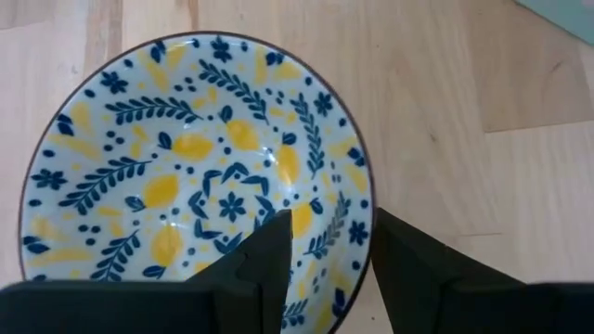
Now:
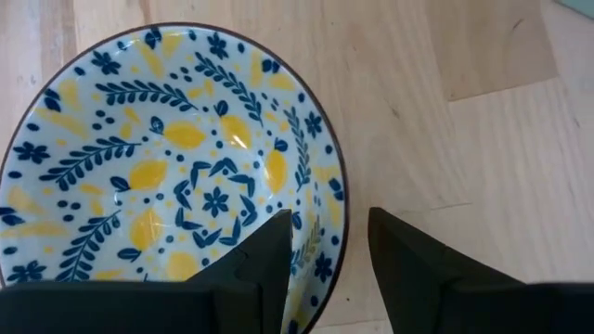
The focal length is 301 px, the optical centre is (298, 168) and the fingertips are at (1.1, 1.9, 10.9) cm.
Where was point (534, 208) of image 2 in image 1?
[565, 244]
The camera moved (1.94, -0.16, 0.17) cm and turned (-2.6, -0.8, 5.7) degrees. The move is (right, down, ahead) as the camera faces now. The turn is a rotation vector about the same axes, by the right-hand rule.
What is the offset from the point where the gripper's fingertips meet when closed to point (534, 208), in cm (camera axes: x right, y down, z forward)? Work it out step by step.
In image 1: (565, 244)
Lens distortion: small
Without the rotation = (565, 244) rotated by (2.6, 0.8, -5.7) degrees = (576, 203)
Parallax in x = 576 - 534 = 42 px
Pixels from centre = 576 - 298 = 278 px
Depth = (focal length * move right - pixels from centre * move ahead) / parallax = (301 * 1.94 - 278 * 0.17) / 42 = (583.94 - 47.26) / 42 = 536.68 / 42 = 12.8 cm
Right of the camera = (x - centre x) * depth / focal length = (534 - 298) * 12.8 / 301 = 10.0 cm
Down from the camera = (y - centre y) * depth / focal length = (208 - 168) * 12.8 / 301 = 1.7 cm
Offset = (right, down, depth) - fingertips = (10.0, 1.7, 12.8) - (1.1, 1.9, 10.9) = (8.9, -0.2, 1.9) cm
Would the fingertips close on that exact spot? no
